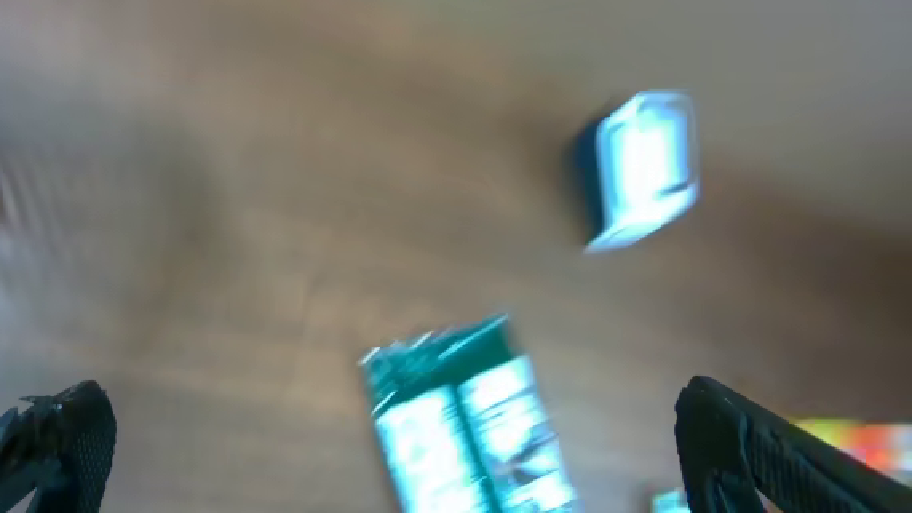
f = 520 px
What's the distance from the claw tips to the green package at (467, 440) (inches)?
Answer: about 12.5 inches
